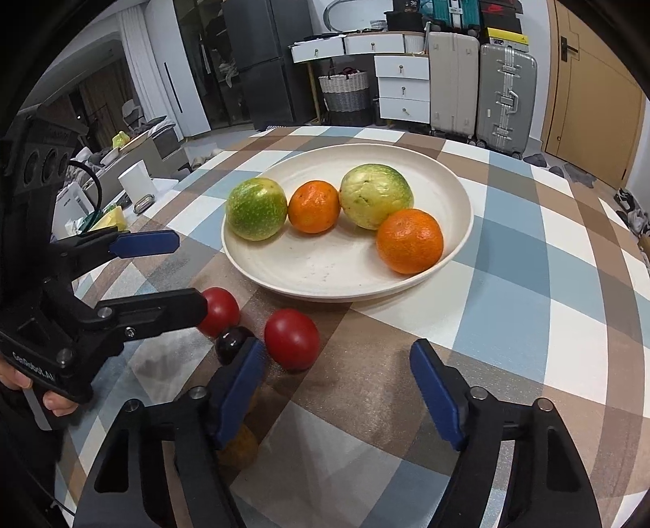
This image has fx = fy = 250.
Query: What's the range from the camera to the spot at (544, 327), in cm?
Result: 11.8 cm.
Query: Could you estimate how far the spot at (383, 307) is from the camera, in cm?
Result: 14.8 cm.
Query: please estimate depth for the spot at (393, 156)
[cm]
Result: 22.7 cm.
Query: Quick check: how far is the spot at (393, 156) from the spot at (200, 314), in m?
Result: 0.224 m.
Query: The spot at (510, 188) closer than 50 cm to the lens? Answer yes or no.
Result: Yes.
